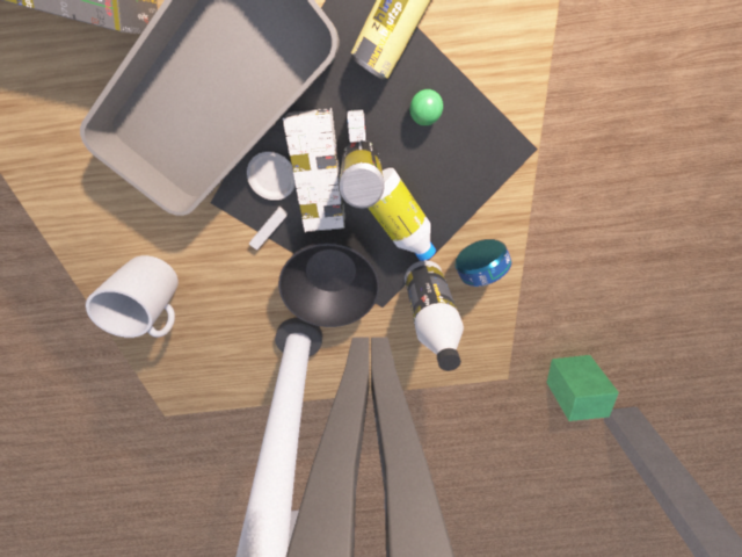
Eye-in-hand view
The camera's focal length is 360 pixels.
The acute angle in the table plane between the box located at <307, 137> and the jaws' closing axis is 85 deg.
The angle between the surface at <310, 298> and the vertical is 40 deg.
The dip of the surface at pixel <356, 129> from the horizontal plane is 0 deg.
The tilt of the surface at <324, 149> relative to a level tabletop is 0 deg.
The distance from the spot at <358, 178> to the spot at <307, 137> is 11 cm.
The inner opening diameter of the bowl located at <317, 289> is 16 cm.
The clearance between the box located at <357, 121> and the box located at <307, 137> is 2 cm.
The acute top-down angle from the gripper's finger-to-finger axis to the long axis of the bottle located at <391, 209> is 55 deg.
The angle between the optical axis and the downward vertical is 33 deg.
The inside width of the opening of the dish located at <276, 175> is 6 cm.
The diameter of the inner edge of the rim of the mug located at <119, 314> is 8 cm.
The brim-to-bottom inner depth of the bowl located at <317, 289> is 5 cm.
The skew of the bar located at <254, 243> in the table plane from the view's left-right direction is 47 deg.
